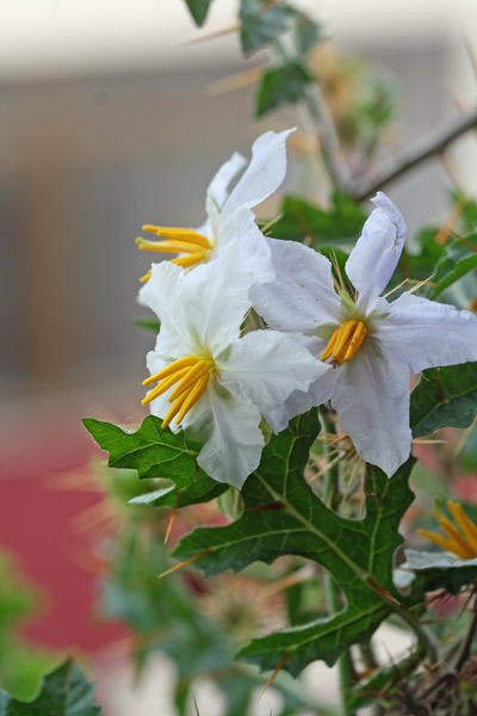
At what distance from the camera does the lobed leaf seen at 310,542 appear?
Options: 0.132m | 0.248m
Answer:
0.248m
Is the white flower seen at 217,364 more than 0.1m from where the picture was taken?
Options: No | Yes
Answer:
Yes
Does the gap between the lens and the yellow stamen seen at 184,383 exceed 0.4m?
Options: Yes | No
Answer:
No
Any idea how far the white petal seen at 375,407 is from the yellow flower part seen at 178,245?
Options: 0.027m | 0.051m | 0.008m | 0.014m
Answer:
0.051m
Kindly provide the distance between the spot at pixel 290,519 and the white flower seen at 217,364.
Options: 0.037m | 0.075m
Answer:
0.037m
